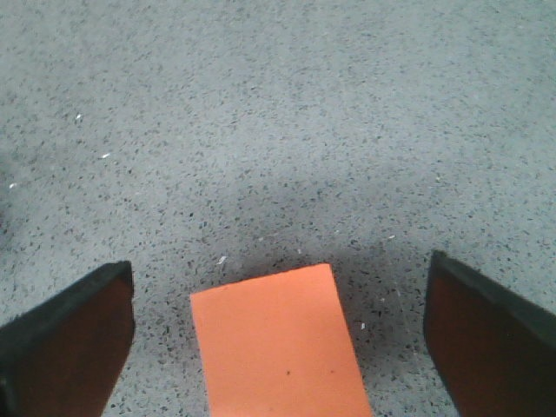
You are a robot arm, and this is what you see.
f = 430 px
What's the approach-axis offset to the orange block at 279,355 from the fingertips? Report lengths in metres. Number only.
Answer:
0.033
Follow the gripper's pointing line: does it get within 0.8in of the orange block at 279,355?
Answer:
No.
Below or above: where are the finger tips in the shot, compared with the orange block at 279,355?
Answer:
Above.
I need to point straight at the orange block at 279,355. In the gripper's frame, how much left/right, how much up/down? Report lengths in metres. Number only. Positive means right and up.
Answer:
(0.001, -0.043)
